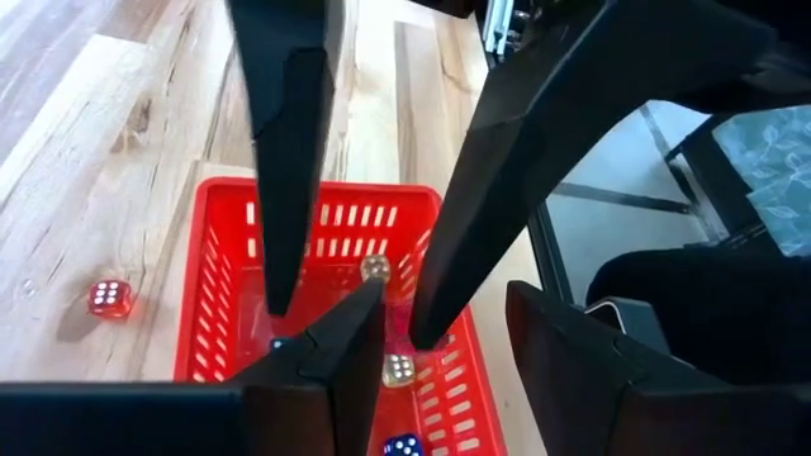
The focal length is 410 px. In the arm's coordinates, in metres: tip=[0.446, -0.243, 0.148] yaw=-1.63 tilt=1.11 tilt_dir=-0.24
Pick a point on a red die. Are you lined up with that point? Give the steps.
Red die: at (108, 299)
Where the gripper would land, going straight down: (446, 302)
Offset right in the image ≈ -0.117 m
Offset up in the image ≈ 0.041 m
Image right, in the arm's axes = (cos(yaw), sin(yaw)) = (cos(-1.63), sin(-1.63)) = (-0.059, -0.998)
Image up, in the arm's axes = (-sin(yaw), cos(yaw)) = (0.998, -0.059)
Move = offset right * image right + offset up * image up = -0.117 * (-0.059, -0.998) + 0.041 * (0.998, -0.059) = (0.048, 0.114) m
Target = tip + move = (0.446, -0.243) + (0.048, 0.114) = (0.494, -0.129) m
Distance to move = sqrt(0.048^2 + 0.114^2) = 0.124 m
Lined up (within 0.02 m)? 0.124 >= 0.02, so no
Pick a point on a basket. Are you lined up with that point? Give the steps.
Basket: at (373, 219)
Where the gripper would land, going straight down: (446, 302)
Offset right in the image ≈ -0.006 m
Offset up in the image ≈ 0.092 m
Image right, in the arm's axes = (cos(yaw), sin(yaw)) = (cos(-1.63), sin(-1.63)) = (-0.059, -0.998)
Image up, in the arm's axes = (-sin(yaw), cos(yaw)) = (0.998, -0.059)
Move = offset right * image right + offset up * image up = -0.006 * (-0.059, -0.998) + 0.092 * (0.998, -0.059) = (0.092, 0.001) m
Target = tip + move = (0.446, -0.243) + (0.092, 0.001) = (0.538, -0.242) m
Distance to move = sqrt(0.092^2 + 0.001^2) = 0.092 m
Lined up (within 0.02 m)? 0.092 >= 0.02, so no
